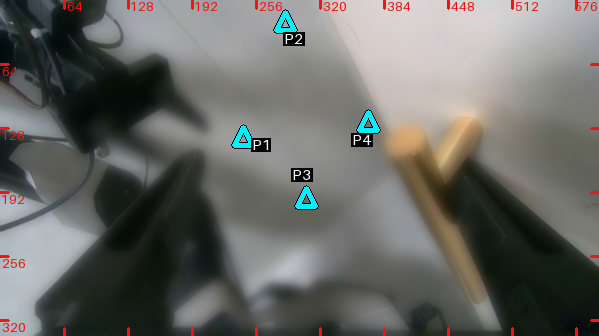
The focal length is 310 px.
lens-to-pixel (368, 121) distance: 72 cm
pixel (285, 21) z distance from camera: 53 cm
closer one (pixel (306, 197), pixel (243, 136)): pixel (243, 136)
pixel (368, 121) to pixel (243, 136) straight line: 29 cm
